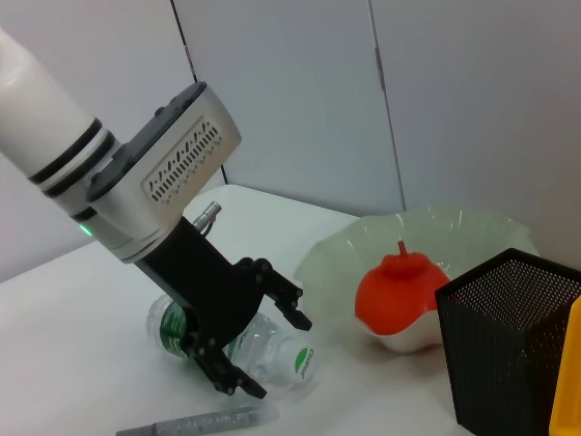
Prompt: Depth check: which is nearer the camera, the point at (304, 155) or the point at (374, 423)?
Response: The point at (374, 423).

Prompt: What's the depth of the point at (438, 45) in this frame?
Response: The depth is 614mm.

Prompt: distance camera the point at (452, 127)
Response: It's about 641mm away.

